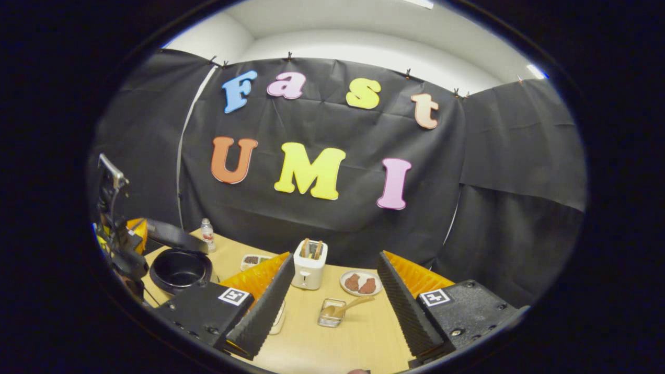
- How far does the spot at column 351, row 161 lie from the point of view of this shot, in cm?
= 90.2
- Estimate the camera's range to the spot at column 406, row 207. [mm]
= 882
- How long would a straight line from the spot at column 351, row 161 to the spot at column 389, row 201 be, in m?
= 0.326
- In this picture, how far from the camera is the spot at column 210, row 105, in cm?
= 79.6
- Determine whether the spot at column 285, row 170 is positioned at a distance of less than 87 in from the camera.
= yes
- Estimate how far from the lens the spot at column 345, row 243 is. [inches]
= 35.4
